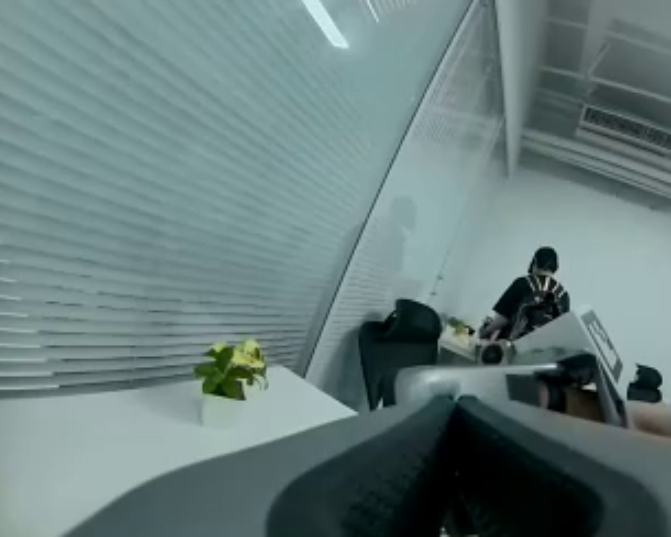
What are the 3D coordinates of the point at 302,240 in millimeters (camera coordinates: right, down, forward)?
(-82, -67, 848)

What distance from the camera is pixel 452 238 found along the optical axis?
80.96 inches

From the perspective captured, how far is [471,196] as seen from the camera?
6.966 ft

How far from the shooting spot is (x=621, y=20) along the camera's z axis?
154.1 cm

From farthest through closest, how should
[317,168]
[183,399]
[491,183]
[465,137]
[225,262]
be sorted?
[491,183]
[465,137]
[317,168]
[225,262]
[183,399]

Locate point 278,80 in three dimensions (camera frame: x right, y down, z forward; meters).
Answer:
(-0.122, -0.342, 0.583)

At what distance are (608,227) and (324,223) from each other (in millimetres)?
3383

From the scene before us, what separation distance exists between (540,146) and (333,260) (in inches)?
125.24

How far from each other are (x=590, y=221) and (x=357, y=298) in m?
3.07

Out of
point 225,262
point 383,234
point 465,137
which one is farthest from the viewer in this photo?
point 465,137

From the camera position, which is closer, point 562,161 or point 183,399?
point 183,399

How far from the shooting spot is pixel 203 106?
0.50 meters

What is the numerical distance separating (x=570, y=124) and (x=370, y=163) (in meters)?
3.33

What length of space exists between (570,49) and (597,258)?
2.19 metres

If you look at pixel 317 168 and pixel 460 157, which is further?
pixel 460 157

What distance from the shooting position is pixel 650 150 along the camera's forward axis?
209.9cm

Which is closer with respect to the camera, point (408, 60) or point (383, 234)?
point (408, 60)

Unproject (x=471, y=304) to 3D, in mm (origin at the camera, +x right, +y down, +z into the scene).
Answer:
(1365, 396, 3190)

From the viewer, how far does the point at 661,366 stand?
2196 mm

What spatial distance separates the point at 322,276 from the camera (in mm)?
975

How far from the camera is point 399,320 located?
1264 millimetres

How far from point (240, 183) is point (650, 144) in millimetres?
3459

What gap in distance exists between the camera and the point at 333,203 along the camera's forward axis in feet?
2.90
